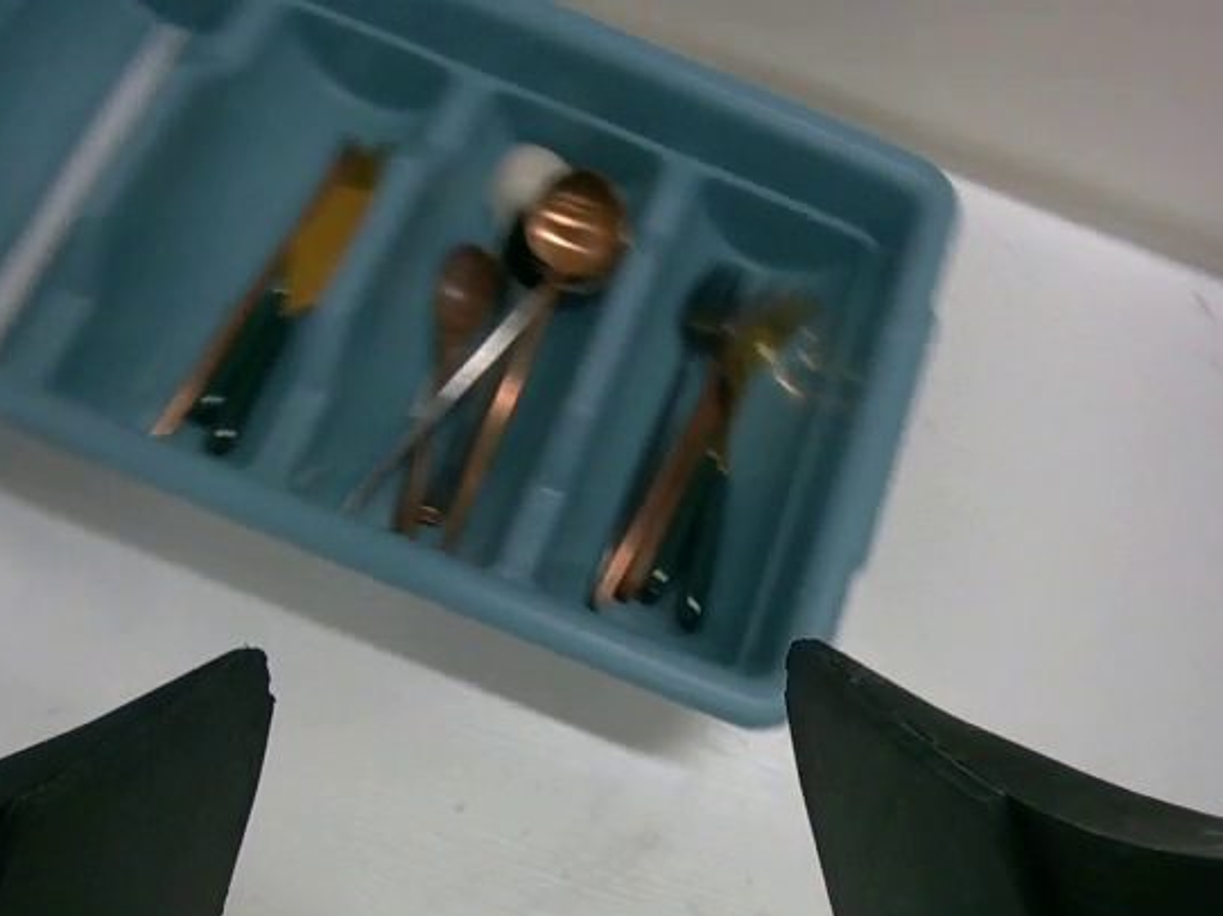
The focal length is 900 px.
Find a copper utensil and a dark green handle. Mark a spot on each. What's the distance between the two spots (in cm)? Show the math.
Copper utensil: at (471, 277), depth ≈ 46.1 cm
Dark green handle: at (692, 605), depth ≈ 43.9 cm
Gap in the image plane ≈ 20.1 cm
Depth gap = 46.1 − 43.9 = 2.2 cm
Distance = √(gap in the image plane² + depth gap²) = √(20.1² + 2.2²) = 20.2 cm
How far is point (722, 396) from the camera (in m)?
0.478
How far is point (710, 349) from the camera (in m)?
0.483
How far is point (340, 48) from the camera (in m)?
0.480
